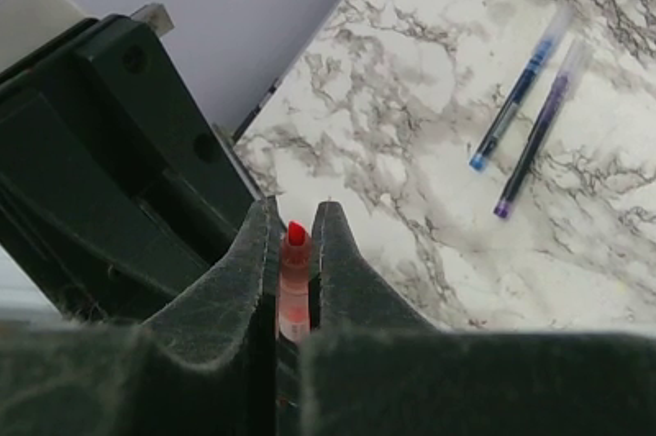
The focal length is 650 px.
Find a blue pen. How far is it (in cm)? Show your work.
Pixel: (555, 30)
Opposite edges: (473, 168), (570, 6)
Span in the image = √((570 − 473)² + (168 − 6)²) = 189 px
Actual span ≈ 14.7 cm
Depth = focal length × actual span ÷ span in the image = 650 × 14.7 ÷ 189 = 50.6 cm
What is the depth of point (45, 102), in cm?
16.5
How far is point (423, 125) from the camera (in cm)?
54.9
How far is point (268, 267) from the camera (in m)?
0.101
